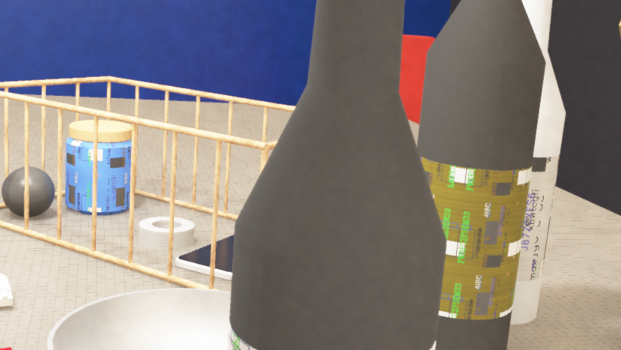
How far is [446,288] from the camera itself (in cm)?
60.9

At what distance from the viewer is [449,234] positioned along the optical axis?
601mm

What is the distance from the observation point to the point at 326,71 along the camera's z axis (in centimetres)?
26.9

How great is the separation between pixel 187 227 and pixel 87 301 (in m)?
0.19

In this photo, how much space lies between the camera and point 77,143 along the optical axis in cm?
93.0

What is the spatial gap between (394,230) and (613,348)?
49.1 cm

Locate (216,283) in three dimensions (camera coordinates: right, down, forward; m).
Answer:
(-0.087, 0.101, 0.759)

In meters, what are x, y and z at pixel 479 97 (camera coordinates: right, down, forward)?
(0.120, -0.055, 0.576)

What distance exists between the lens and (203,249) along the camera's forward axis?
0.83 m

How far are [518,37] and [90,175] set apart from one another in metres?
0.54

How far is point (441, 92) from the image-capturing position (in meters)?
0.59

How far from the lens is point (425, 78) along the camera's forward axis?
61.5 centimetres

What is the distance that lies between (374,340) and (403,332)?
1.1cm

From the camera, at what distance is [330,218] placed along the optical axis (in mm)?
259

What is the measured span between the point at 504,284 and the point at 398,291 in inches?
14.71

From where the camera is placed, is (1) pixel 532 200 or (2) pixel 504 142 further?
(1) pixel 532 200

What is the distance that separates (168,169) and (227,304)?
63.3 cm

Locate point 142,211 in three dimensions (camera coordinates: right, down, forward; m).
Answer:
(-0.201, 0.044, 0.978)

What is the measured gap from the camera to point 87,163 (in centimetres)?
92.8
